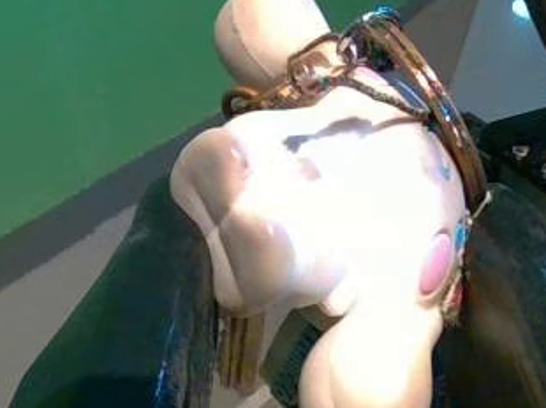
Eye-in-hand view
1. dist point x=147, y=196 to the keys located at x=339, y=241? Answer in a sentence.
I get 2.7cm.
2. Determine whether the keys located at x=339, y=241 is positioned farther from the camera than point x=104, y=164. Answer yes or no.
No
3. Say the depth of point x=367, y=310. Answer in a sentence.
It's about 8.1cm away.
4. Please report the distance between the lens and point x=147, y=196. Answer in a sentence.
The camera is 9.2cm from point x=147, y=196.
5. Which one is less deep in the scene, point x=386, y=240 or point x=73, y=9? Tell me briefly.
Should be point x=386, y=240.
